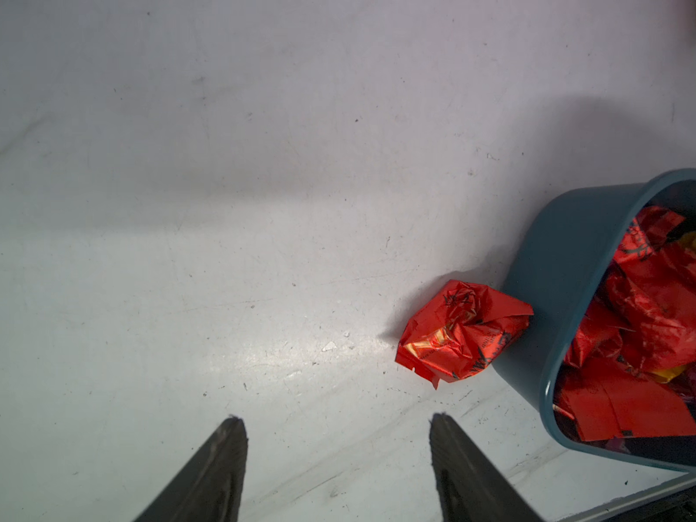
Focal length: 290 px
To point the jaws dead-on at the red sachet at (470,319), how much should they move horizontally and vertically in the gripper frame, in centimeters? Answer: Move the gripper 9.5 centimeters right and 2.8 centimeters down.
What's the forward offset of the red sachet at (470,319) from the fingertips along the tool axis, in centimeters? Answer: Looks like 8.8 centimeters.
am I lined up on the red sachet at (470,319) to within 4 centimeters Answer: no
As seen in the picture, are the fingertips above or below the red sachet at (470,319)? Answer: In the picture, the fingertips are below the red sachet at (470,319).
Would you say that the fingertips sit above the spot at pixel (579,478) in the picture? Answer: Yes.
